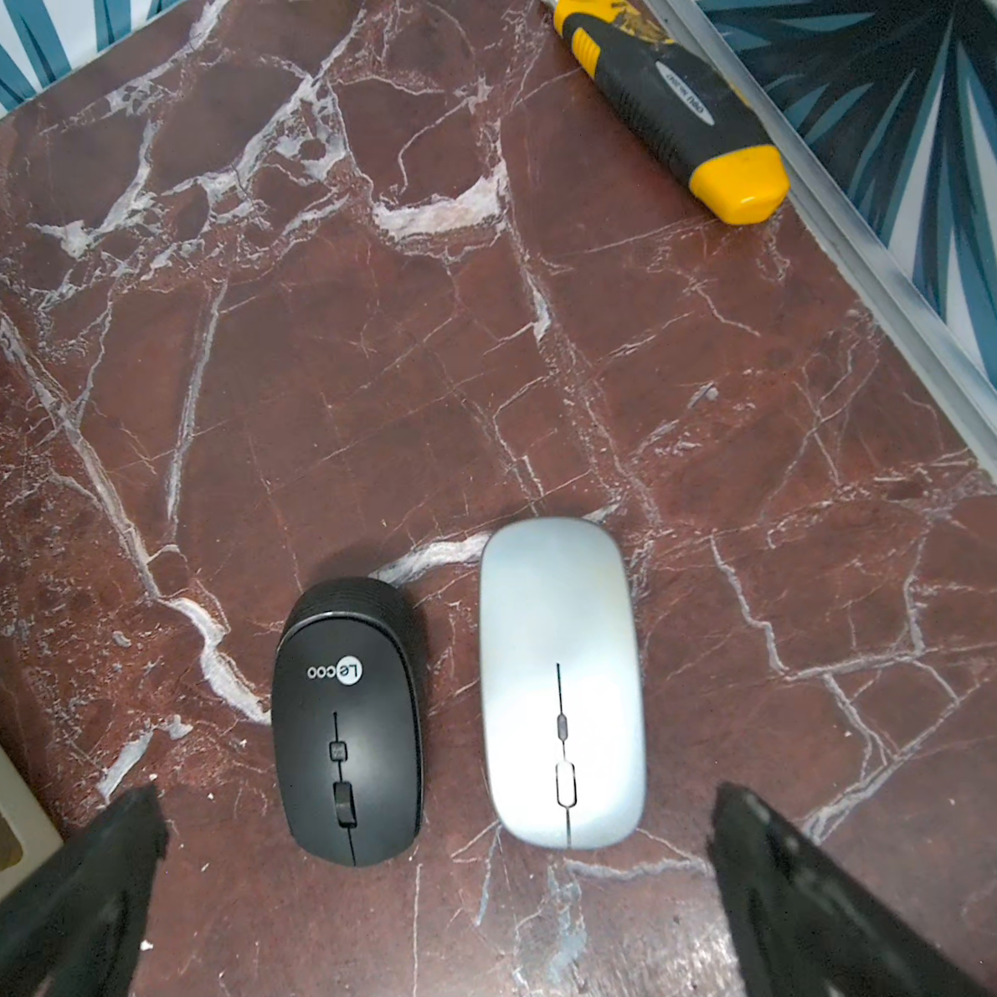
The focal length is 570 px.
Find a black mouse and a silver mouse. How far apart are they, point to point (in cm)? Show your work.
Black mouse: at (349, 722), depth ~ 20.5 cm
Silver mouse: at (561, 682), depth ~ 20.0 cm
Offset across the image ~ 7.7 cm
Depth offset = 20.5 - 20.0 = 0.5 cm
Total distance = sqrt(offset across the image**2 + depth offset**2) = sqrt(7.7**2 + 0.5**2) = 7.7 cm
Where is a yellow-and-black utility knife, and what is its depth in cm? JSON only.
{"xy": [678, 112], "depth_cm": 23.6}
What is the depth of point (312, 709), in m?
0.209
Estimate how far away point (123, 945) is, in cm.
8.5
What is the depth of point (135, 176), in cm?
30.6
